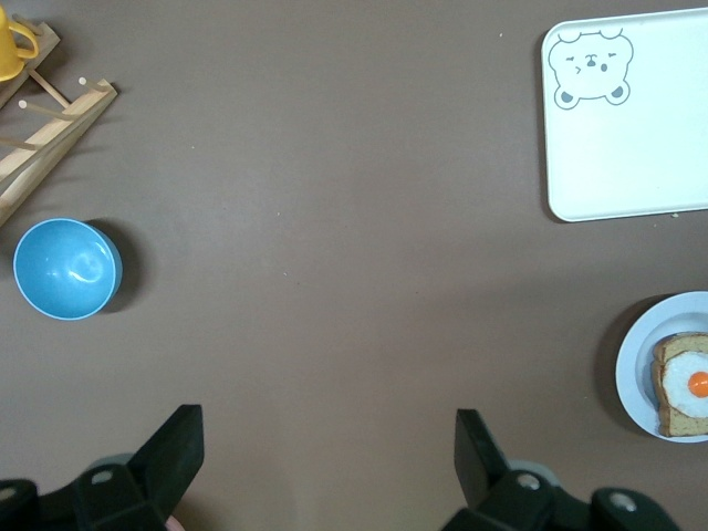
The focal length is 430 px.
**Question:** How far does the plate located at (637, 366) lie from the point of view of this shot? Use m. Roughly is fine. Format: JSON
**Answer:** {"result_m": 0.62}

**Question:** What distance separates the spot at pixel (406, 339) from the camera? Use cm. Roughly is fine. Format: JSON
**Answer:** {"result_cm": 63}

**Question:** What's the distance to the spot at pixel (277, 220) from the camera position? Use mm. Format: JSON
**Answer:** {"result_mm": 607}

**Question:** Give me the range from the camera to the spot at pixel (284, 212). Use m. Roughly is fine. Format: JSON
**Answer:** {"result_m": 0.61}

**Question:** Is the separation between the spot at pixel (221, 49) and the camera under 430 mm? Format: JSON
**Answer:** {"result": false}

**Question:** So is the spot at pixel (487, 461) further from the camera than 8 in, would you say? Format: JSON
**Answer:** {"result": false}

